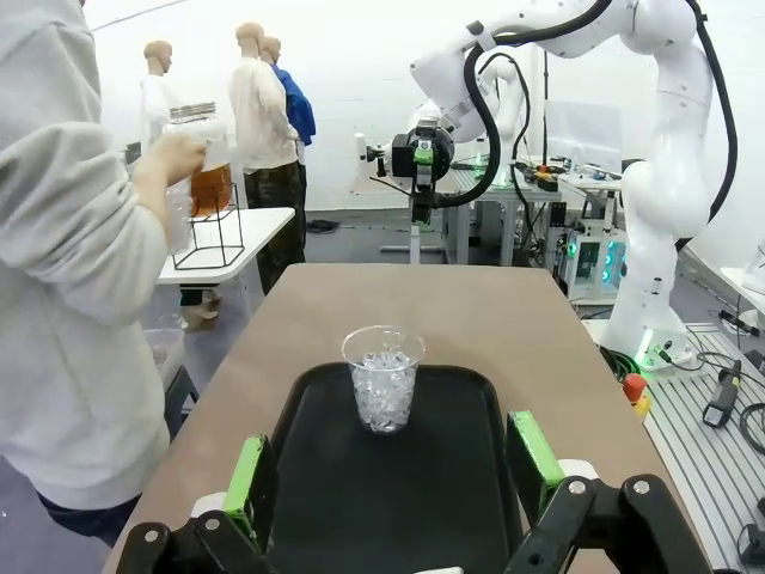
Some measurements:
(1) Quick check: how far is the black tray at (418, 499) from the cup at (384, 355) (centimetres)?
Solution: 17.0cm.
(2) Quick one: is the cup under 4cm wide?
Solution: No.
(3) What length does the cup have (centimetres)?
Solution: 12.2cm.
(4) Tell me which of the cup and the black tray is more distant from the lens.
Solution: The cup.
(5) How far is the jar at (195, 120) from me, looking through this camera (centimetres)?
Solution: 82.2cm.
